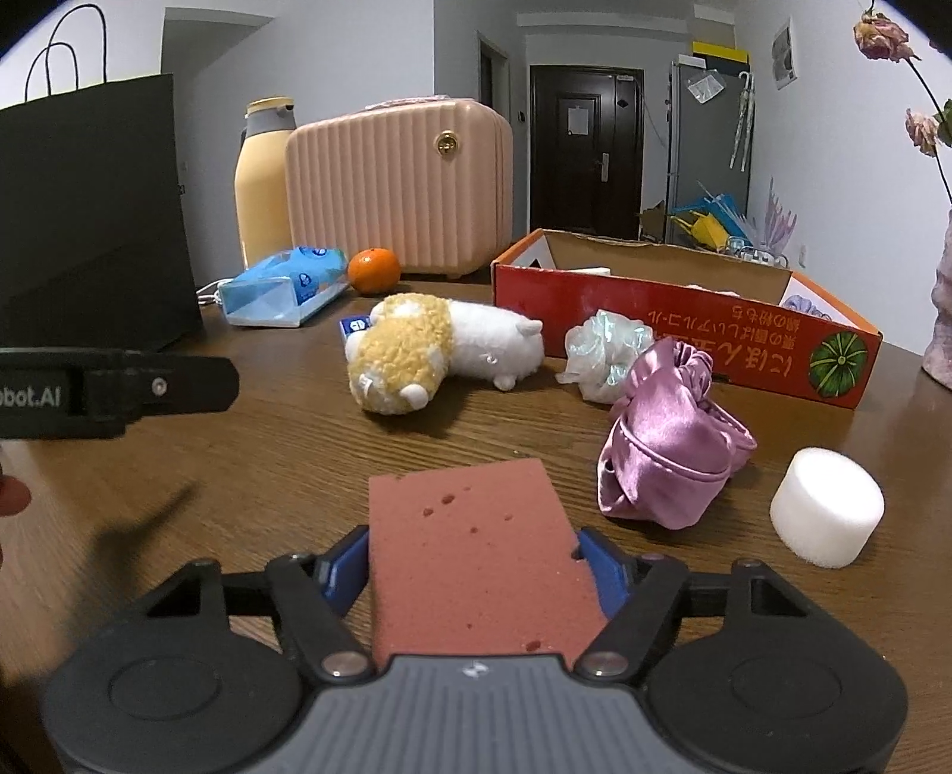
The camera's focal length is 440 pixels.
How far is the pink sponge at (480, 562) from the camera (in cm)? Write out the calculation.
Actual size ~ 6.2 cm
Endpoints: (370, 566), (583, 560)
Size in pixels = sqrt((583 - 370)**2 + (566 - 560)**2) = 213 px
Distance = focal length * actual size / size in pixels = 440 * 6.2 / 213 = 12.8 cm
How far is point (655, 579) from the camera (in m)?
0.083
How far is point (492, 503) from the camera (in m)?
0.143
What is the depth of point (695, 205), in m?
2.198
